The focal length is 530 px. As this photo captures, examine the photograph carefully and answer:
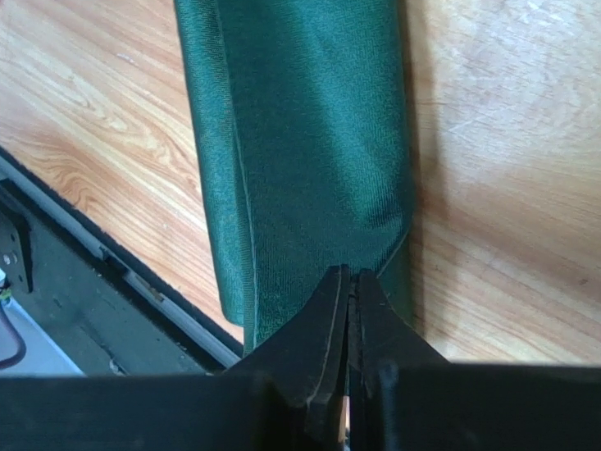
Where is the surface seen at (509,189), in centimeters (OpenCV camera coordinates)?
(6.0, -1.0, 14.6)

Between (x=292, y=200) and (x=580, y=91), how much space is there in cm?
9.1

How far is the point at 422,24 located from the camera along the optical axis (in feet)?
0.482

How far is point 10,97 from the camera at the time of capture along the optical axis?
362 millimetres

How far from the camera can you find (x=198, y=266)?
0.908 ft

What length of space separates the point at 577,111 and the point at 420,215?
0.195 feet

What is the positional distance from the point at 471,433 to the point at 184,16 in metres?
0.192

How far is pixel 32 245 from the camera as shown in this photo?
423mm

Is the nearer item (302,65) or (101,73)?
(302,65)

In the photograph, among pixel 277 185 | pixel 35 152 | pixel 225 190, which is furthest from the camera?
pixel 35 152

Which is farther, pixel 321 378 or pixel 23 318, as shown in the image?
pixel 23 318

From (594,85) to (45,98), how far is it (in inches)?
12.06

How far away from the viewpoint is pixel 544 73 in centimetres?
12.9

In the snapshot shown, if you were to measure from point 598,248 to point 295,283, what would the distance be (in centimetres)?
9.3

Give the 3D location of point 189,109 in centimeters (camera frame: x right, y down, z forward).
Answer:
(-4.4, -4.6, 21.5)

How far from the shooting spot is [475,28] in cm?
13.7

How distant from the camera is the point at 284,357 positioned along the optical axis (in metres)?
0.082

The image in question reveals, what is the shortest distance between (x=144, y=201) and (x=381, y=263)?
161 mm

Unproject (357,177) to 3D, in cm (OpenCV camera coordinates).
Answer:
(1.9, -1.6, 17.0)

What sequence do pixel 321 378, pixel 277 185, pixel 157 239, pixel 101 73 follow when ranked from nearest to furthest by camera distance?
1. pixel 321 378
2. pixel 277 185
3. pixel 101 73
4. pixel 157 239

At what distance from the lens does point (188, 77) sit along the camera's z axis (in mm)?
206

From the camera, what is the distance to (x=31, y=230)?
16.32 inches

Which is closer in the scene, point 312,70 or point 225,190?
point 312,70
